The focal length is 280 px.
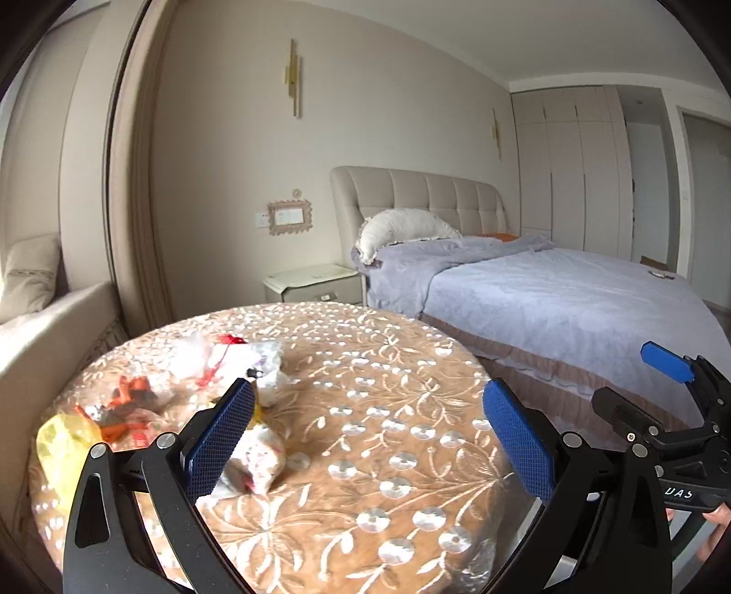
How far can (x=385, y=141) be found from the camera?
1.772 metres

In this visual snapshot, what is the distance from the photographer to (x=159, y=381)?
360 millimetres

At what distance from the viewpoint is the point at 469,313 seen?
3.339 feet

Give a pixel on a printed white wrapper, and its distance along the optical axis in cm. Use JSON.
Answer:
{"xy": [260, 457], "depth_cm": 19.6}

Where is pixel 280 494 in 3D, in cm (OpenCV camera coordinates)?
(-7.7, 16.8, 20.1)

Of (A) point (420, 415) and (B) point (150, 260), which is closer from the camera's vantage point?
(A) point (420, 415)

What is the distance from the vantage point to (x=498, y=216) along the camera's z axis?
2.512 meters

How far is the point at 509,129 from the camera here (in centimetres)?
260.6

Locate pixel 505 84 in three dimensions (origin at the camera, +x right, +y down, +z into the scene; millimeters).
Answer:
(1760, -2801, 2406)

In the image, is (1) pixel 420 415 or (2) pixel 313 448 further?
(1) pixel 420 415

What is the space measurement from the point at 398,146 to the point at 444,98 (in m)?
0.843

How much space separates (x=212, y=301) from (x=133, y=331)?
630mm

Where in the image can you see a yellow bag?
(59, 443)

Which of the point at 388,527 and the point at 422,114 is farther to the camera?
the point at 422,114

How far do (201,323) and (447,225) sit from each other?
170.1 centimetres

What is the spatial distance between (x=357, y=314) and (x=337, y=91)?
168.6cm

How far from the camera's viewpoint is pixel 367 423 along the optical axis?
0.966ft

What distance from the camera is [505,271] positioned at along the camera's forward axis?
113.8cm

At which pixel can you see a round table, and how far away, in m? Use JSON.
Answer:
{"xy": [388, 457], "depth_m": 0.244}

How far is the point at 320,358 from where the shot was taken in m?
0.443
